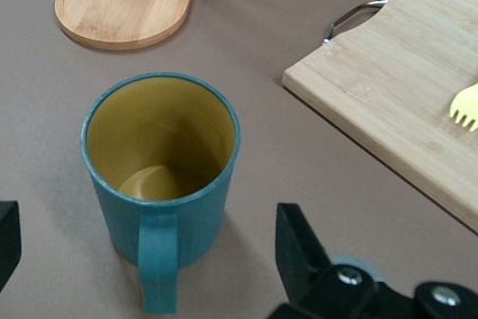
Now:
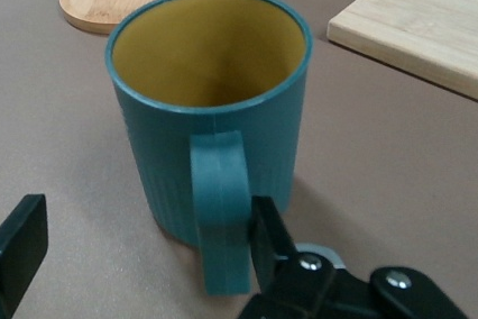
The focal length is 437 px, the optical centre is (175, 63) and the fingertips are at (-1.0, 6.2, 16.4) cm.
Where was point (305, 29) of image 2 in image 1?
[237, 127]
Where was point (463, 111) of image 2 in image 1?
[375, 173]
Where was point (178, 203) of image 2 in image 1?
[125, 240]
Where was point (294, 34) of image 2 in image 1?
[229, 127]
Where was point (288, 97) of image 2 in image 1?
[215, 191]
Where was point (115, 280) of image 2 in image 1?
[73, 281]
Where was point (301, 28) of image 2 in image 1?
[234, 125]
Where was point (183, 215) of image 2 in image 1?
[132, 248]
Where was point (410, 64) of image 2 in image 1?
[341, 124]
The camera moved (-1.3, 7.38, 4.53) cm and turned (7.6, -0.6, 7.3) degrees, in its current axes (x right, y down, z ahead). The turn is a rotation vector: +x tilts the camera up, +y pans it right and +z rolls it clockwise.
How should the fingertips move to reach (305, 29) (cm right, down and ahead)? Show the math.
Match in image 1: (237, 127)
Lens distortion: small
Corrected for the turn = (237, 127) rotated by (-7.6, 0.6, -7.3) degrees = (255, 179)
Parallax in y = 179 - 29 = 150 px
Pixels from centre = 179 - 63 = 116 px
Depth = (focal length × move down - pixels from centre × move ahead) / parallax = (437 × 7.38 - 116 × 4.53) / 150 = (3225.06 - 525.48) / 150 = 2699.58 / 150 = 18.0 cm
Right of the camera = (x - centre x) × depth / focal length = (305 - 175) × 18.0 / 437 = 5.4 cm
Down from the camera = (y - centre y) × depth / focal length = (29 - 63) × 18.0 / 437 = -1.4 cm
From the fingertips = (right, down, depth) - fingertips = (5.4, -1.4, 18.0) - (-1.0, 6.2, 16.4) = (6.4, -7.6, 1.6) cm
If I closed now, would that point be between the fingertips? no
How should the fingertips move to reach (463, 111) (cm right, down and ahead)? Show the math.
Match in image 1: (375, 173)
Lens distortion: small
Corrected for the turn = (375, 173) rotated by (-7.6, 0.6, -7.3) degrees = (405, 209)
Parallax in y = 209 - 111 = 98 px
Pixels from centre = 209 - 63 = 146 px
Depth = (focal length × move down - pixels from centre × move ahead) / parallax = (437 × 7.38 - 146 × 4.53) / 98 = (3225.06 - 661.38) / 98 = 2563.68 / 98 = 26.2 cm
Right of the camera ≈ 17.5 cm
Down from the camera ≈ 2.9 cm
From the fingertips = (right, down, depth) - fingertips = (17.5, 2.9, 26.2) - (-1.0, 6.2, 16.4) = (18.5, -3.3, 9.8) cm
If I closed now, would that point be between the fingertips? no
